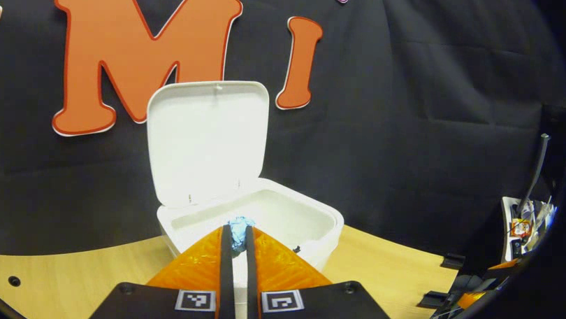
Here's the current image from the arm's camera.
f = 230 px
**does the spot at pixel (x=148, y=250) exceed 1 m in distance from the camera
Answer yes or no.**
No.

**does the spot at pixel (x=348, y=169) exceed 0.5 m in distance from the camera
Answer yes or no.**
Yes.

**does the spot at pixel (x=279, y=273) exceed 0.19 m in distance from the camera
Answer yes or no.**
No.

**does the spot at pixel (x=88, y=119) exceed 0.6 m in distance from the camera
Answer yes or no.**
No.

